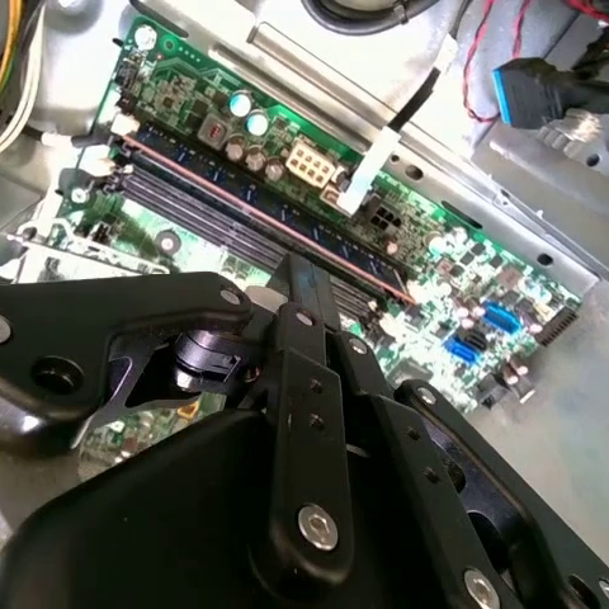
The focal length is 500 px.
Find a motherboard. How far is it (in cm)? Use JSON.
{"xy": [216, 178], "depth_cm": 19.6}
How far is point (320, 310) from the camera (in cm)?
14.0
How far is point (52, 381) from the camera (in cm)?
7.1
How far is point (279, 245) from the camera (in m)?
0.231
